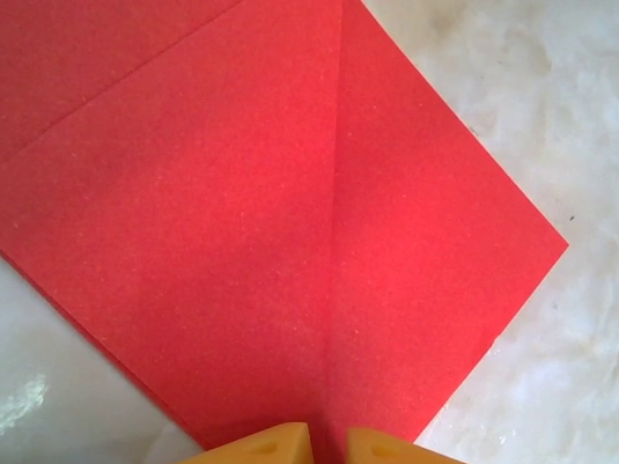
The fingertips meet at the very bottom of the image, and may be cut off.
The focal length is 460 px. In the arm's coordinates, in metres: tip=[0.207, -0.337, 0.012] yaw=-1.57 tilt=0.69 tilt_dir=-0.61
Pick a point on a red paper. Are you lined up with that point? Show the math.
Red paper: pixel (265, 220)
Where the gripper would land, going straight down: (322, 446)
Error right in the picture: about -0.013 m
Error up in the picture: about 0.046 m
Picture right, in the arm's axes = (cos(yaw), sin(yaw)) = (cos(-1.57), sin(-1.57)) = (0.001, -1.000)
Picture up, in the arm's axes = (-sin(yaw), cos(yaw)) = (1.000, 0.001)
Move = error right * picture right + error up * picture up = -0.013 * (0.001, -1.000) + 0.046 * (1.000, 0.001) = (0.046, 0.013) m
Goal = tip + move = (0.207, -0.337) + (0.046, 0.013) = (0.253, -0.324) m
Length of the move = sqrt(0.046^2 + 0.013^2) = 0.048 m
Lined up (within 0.02 m)? 0.048 >= 0.02, so no
